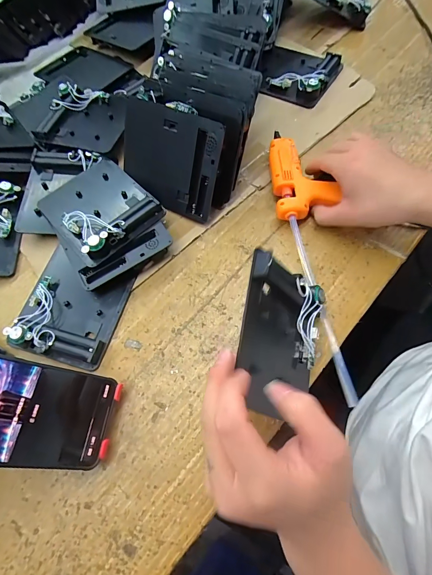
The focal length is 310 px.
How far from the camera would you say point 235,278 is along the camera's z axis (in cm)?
36.0

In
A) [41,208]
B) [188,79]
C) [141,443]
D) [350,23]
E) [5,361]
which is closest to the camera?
[5,361]

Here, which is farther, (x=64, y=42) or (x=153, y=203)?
(x=64, y=42)

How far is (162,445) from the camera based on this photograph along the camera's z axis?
29.4 centimetres

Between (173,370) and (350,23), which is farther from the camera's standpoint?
(350,23)

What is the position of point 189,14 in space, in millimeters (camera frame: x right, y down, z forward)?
(-37, -380, 436)

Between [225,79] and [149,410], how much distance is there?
1.245 feet

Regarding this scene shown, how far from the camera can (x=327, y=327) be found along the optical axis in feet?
1.08

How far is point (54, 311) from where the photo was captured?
0.36 meters

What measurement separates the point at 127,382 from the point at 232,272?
16.4cm

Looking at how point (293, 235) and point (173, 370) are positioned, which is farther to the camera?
point (293, 235)

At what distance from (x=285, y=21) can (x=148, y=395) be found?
667 millimetres

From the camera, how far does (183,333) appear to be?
13.27 inches

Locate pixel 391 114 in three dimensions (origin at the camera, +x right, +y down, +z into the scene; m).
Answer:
(0.251, -0.247, 0.448)

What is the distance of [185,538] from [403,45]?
0.74m

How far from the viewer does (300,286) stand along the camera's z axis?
295 millimetres

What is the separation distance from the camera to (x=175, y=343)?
33.3 cm

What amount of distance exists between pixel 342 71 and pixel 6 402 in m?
0.59

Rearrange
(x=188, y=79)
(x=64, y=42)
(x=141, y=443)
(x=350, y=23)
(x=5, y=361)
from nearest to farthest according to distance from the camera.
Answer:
(x=5, y=361)
(x=141, y=443)
(x=188, y=79)
(x=350, y=23)
(x=64, y=42)

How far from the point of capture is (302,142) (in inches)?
17.03

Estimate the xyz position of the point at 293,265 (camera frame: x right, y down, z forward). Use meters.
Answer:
(0.090, -0.026, 0.364)

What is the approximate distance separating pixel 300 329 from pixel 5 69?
2.353 ft

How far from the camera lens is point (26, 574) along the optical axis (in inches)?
10.31
